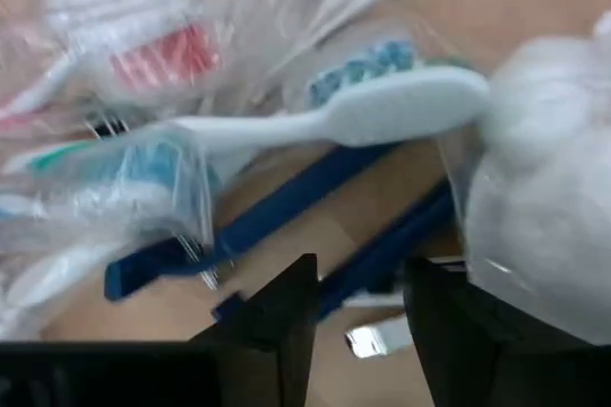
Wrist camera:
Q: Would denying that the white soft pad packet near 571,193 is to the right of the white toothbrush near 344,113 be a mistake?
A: Yes
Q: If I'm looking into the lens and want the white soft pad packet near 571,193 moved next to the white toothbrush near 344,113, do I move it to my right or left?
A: Right
